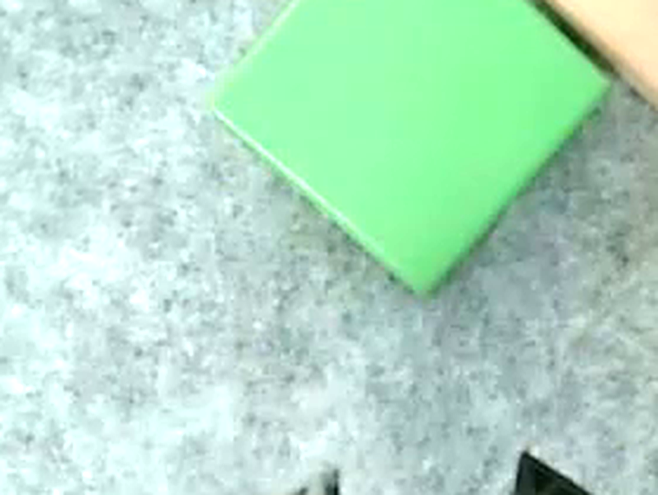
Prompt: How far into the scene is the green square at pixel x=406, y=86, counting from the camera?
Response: 12.9 cm

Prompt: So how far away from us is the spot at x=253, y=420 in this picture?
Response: 14.4 cm

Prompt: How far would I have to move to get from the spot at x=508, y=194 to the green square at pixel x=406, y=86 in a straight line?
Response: 1.8 cm

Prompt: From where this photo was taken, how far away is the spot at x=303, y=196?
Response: 14.1 cm

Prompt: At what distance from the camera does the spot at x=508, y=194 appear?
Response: 13.0 cm

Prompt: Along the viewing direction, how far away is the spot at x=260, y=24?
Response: 14.0 cm

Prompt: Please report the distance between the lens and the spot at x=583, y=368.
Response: 14.1 cm

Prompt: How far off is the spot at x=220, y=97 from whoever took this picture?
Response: 13.0 cm

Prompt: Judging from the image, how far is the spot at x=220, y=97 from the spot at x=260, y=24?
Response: 1.5 cm

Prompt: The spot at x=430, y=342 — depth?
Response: 14.2 cm

